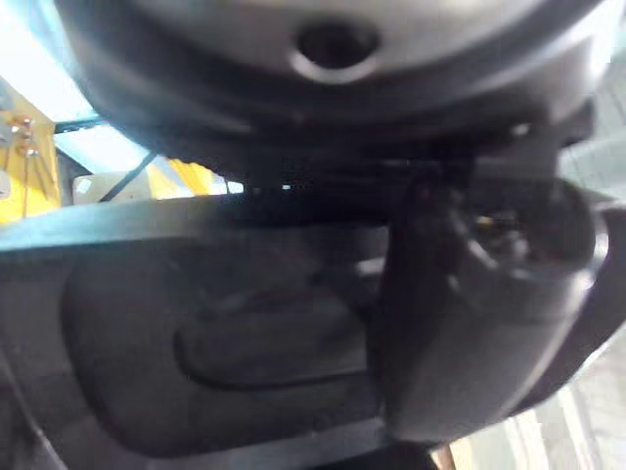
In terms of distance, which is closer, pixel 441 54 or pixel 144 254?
pixel 441 54

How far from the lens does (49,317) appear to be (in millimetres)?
66

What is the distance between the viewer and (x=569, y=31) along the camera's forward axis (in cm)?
5.6

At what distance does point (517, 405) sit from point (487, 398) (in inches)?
5.02

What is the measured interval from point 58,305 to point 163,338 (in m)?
0.023

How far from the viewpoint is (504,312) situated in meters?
0.052

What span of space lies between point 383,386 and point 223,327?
1.72 inches

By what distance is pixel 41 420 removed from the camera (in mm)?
74

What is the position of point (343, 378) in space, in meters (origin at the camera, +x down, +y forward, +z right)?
(0.037, 0.083, 0.005)

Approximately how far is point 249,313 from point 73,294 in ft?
0.127

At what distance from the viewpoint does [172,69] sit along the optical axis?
0.043 meters

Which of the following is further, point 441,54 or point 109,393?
point 109,393

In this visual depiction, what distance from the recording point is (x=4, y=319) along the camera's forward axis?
0.209ft

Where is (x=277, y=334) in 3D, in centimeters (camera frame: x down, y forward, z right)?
(2.2, 7.5, -1.3)

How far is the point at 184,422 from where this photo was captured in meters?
0.080

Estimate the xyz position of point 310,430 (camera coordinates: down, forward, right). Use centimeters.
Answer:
(5.4, 8.8, -0.5)

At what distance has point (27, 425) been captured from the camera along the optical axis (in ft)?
0.235

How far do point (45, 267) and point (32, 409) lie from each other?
4.0 centimetres

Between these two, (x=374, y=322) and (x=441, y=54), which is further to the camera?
(x=374, y=322)

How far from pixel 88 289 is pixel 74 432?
0.043 metres

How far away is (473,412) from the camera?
0.234ft
